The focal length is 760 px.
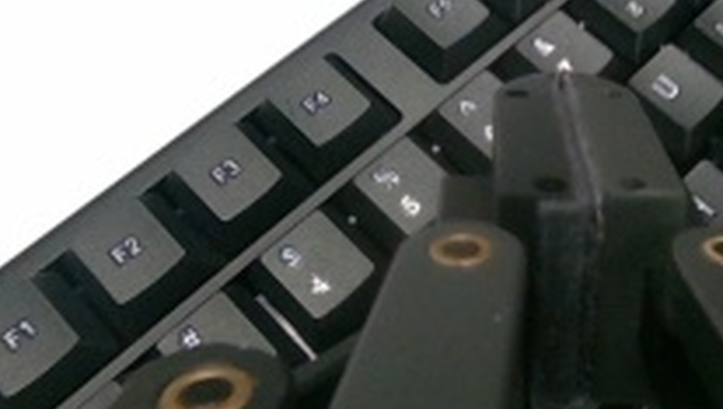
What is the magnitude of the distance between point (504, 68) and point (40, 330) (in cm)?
8.5

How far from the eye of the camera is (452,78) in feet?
0.445

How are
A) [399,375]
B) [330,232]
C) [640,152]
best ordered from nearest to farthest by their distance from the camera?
[399,375], [640,152], [330,232]

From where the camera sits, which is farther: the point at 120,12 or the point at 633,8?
the point at 120,12

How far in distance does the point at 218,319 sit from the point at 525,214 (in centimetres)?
5.3

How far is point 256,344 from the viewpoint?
11.5cm

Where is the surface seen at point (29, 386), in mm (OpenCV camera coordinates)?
(-46, 26, 116)

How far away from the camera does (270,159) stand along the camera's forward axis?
0.421 ft

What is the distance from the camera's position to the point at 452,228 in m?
0.082

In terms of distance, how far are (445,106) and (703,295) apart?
0.225ft

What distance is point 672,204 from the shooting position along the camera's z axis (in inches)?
3.13

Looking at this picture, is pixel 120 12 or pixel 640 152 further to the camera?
pixel 120 12

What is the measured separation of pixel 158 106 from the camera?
0.160 meters

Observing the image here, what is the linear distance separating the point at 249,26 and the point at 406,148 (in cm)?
5.9

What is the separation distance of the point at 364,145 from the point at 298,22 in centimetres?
4.7

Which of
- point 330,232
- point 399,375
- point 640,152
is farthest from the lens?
point 330,232

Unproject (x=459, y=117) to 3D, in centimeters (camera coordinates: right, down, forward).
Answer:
(1.7, -1.5, 12.7)

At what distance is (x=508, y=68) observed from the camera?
5.29 inches

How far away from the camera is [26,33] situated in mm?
171

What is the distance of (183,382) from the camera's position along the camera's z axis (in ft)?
0.221

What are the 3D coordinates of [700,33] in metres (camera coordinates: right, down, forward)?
(0.061, -0.031, 0.130)

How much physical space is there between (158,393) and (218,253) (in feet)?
0.198

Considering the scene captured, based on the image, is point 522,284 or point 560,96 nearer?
point 522,284
